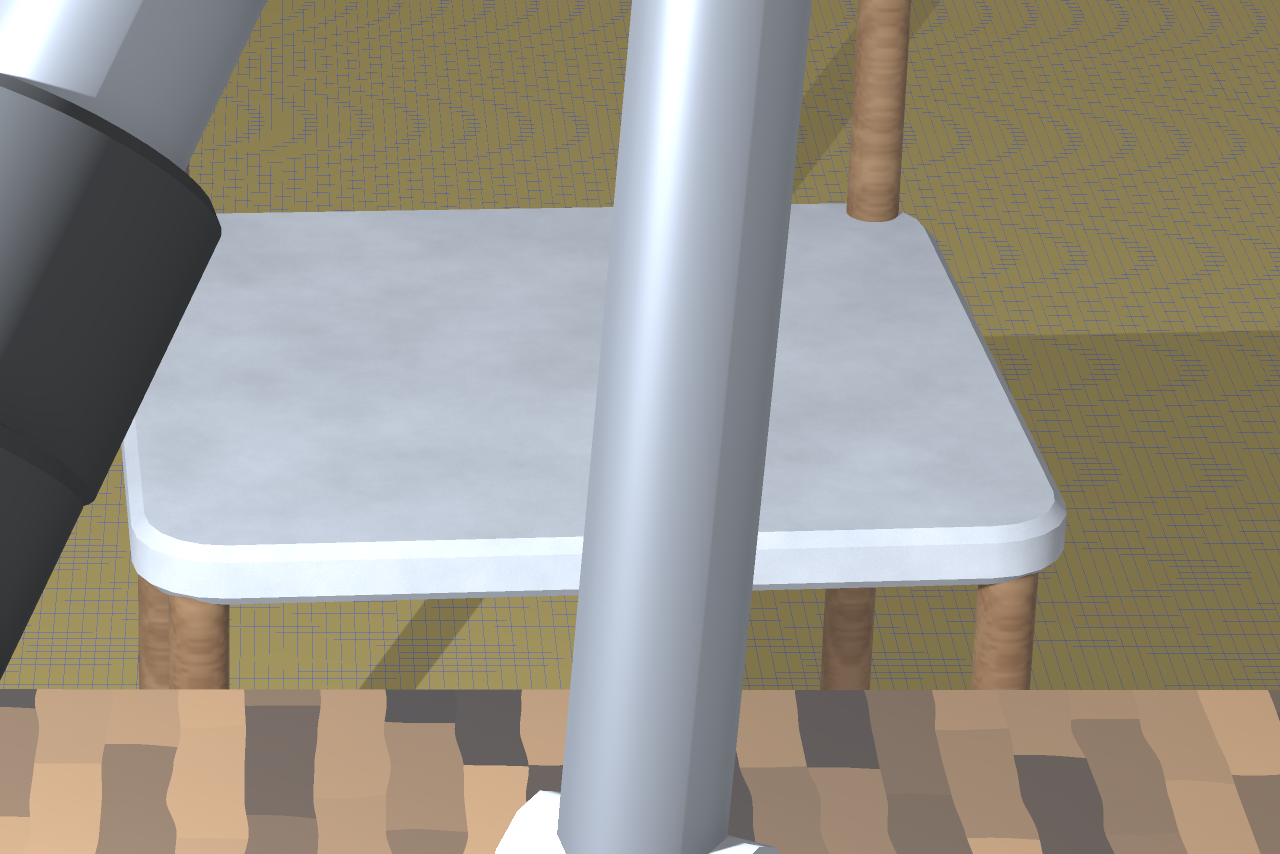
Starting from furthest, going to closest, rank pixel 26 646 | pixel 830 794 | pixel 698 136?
pixel 26 646, pixel 830 794, pixel 698 136

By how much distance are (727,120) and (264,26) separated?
3132mm

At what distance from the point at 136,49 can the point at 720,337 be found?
0.361m

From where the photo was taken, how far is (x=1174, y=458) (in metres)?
3.513

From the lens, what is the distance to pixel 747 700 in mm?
1783

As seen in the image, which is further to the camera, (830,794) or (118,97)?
(830,794)

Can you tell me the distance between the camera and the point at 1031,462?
2380mm

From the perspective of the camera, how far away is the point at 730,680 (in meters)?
1.223

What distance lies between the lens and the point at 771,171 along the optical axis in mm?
1181

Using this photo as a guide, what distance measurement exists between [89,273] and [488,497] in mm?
1494

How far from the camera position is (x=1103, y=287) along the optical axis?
3.799 metres

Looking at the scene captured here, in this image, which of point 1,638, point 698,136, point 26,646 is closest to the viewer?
point 1,638

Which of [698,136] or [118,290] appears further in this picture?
[698,136]

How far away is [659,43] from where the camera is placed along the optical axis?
1171mm

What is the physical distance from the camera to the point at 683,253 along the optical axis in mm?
1181

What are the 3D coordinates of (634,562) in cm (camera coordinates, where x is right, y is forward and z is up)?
(-0.1, 120.6, -3.3)

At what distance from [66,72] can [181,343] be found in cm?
163.9

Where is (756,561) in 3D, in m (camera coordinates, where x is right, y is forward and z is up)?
(0.054, 2.298, -0.062)

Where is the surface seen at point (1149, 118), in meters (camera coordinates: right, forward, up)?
(0.424, 4.141, 0.257)

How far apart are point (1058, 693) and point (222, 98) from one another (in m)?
2.392

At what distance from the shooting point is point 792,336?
2.511 metres

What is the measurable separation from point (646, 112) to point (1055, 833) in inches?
22.90

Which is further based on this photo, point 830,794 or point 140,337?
point 830,794
